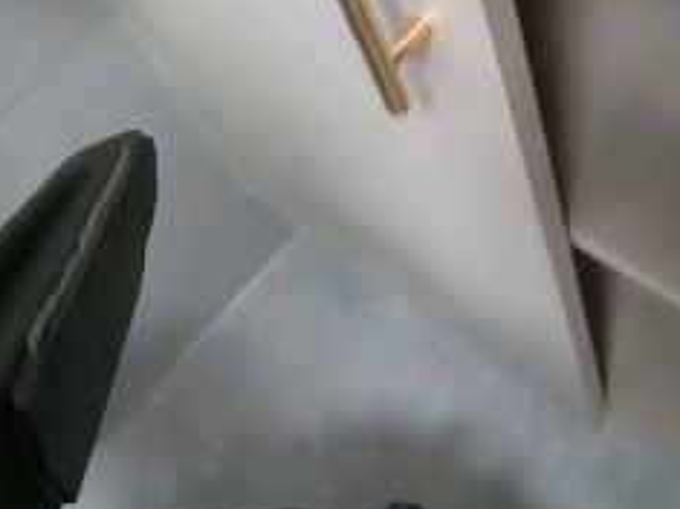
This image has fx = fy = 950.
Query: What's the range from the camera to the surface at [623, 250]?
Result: Approximately 20.0 inches.
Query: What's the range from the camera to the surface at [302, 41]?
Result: Approximately 20.7 inches.
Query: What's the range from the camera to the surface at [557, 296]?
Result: Approximately 22.3 inches.
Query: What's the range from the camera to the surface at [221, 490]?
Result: Approximately 38.6 inches.
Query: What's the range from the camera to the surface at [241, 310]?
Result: Approximately 41.6 inches.
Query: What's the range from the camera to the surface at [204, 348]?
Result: Approximately 41.5 inches.
